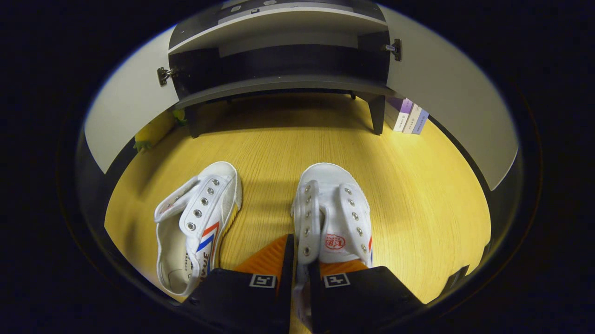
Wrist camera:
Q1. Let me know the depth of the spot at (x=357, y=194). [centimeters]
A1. 13.8

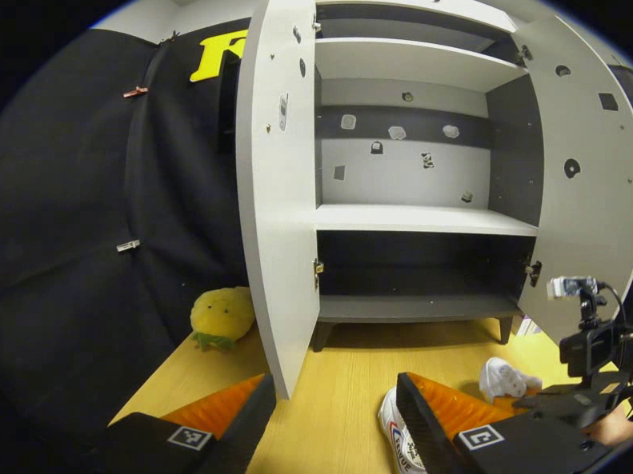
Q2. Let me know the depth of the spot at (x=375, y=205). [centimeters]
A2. 65.8

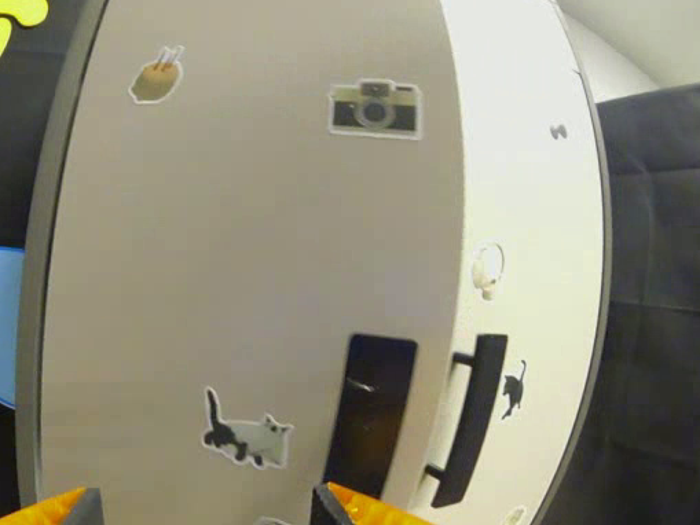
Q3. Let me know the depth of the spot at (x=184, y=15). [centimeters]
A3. 24.4

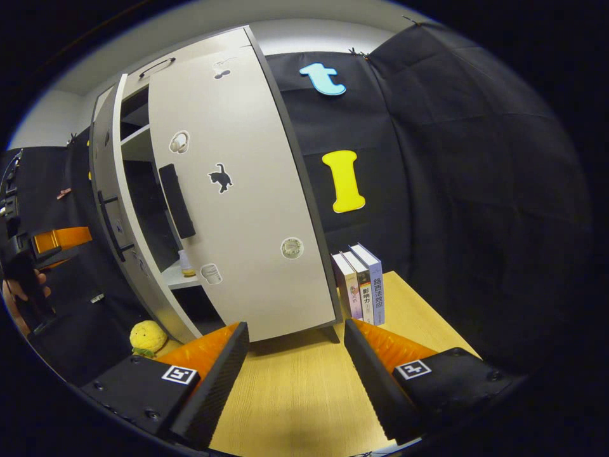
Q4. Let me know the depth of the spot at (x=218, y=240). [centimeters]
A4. 35.5

